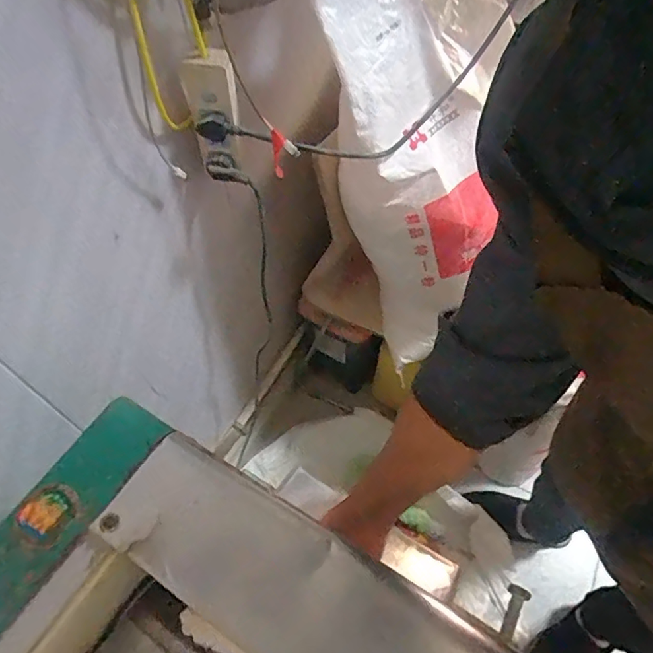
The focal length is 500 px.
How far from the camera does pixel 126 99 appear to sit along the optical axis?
21.71 inches

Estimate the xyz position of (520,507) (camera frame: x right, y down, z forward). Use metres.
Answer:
(0.455, 0.424, 1.171)

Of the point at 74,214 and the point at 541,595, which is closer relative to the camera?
the point at 74,214

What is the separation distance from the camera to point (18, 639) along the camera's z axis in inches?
14.69

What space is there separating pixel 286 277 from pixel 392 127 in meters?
0.438

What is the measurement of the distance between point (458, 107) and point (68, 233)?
559mm

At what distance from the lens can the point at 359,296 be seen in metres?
1.195

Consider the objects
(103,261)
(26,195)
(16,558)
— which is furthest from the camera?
(103,261)

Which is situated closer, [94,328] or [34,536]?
[34,536]

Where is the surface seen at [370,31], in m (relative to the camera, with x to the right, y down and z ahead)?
(0.055, -0.367, 0.610)

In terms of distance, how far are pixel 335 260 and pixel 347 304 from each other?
139mm

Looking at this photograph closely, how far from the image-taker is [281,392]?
3.937 ft

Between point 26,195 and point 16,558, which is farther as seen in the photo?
point 26,195

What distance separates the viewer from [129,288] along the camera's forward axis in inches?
27.37

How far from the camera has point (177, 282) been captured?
2.578 ft

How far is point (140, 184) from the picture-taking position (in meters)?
0.620

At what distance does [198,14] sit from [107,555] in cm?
52.8

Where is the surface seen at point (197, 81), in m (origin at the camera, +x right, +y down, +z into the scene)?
(-0.149, -0.282, 0.567)

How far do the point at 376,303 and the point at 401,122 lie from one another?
0.594 m

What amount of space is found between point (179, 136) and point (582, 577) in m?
1.241

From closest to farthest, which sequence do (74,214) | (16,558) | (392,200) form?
1. (16,558)
2. (74,214)
3. (392,200)

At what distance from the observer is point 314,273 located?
1079 mm

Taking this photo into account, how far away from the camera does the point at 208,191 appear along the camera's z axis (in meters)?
0.740
